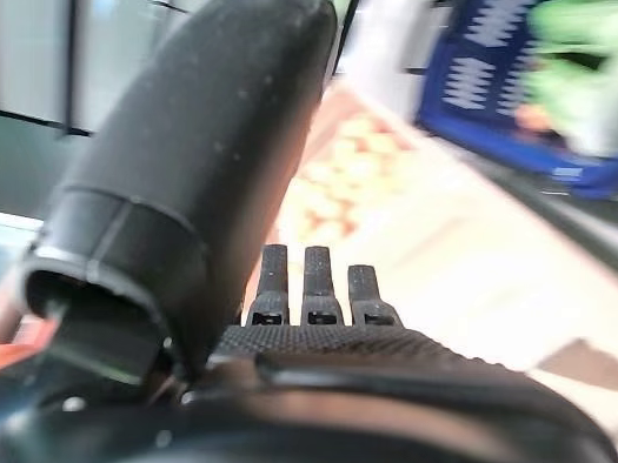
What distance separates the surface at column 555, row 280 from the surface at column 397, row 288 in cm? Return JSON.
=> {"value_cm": 16.6}
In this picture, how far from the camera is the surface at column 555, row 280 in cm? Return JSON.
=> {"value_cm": 37.8}
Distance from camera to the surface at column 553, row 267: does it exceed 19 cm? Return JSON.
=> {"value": true}
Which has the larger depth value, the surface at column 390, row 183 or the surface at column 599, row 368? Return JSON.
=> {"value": "surface at column 390, row 183"}
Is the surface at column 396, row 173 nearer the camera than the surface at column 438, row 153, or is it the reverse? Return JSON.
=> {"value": "surface at column 438, row 153"}
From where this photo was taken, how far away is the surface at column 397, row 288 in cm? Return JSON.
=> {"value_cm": 47.4}
